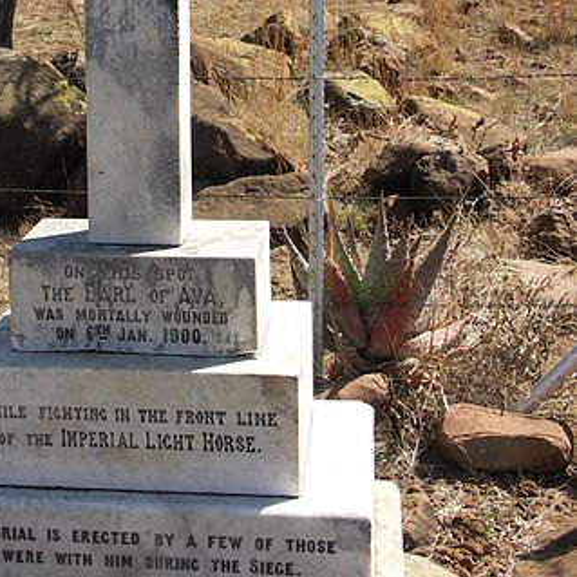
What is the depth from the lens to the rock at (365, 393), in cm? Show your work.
Edges: (334, 397), (389, 397)
Real size parallel to the image plane ≈ 19.1 cm
Size in pixels = 389 - 334 = 55 px
Focal length ≈ 1370 px
Distance from the camera = focal length · real size / size in pixels = 1370 · 19.1 / 55 = 475.8 cm
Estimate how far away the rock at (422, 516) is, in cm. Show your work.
Edges: (420, 489), (421, 553)
Real size parallel to the image plane ≈ 19.2 cm
Size in pixels = √((421 - 420)² + (553 - 489)²) = 64 px
Distance from the camera = focal length · real size / size in pixels = 1370 · 19.2 / 64 = 411.0 cm
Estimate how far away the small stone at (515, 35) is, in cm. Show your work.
Edges: (497, 31), (533, 41)
Real size parallel to the image plane ≈ 27.2 cm
Size in pixels = √((533 - 497)² + (41 - 31)²) = 37 px
Distance from the camera = focal length · real size / size in pixels = 1370 · 27.2 / 37 = 1007.1 cm
